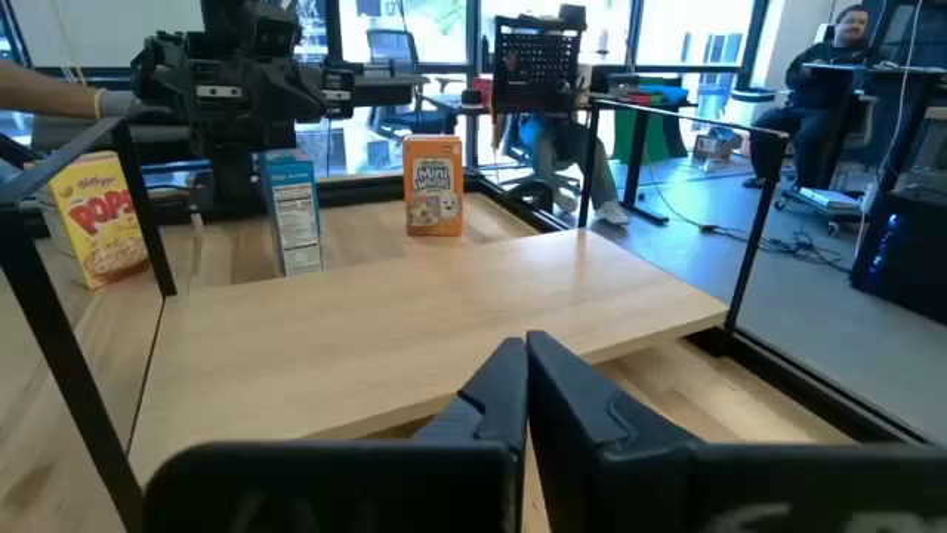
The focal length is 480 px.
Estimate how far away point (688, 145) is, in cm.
477.4
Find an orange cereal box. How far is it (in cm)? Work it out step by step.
Pixel: (432, 150)
Edges: (432, 135), (432, 234)
Span in pixels = 234 - 135 = 99 px
Physical span ≈ 12.4 cm
Depth = focal length * physical span / span in pixels = 480 * 12.4 / 99 = 60.1 cm
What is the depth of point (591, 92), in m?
2.755
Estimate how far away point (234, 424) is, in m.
0.255
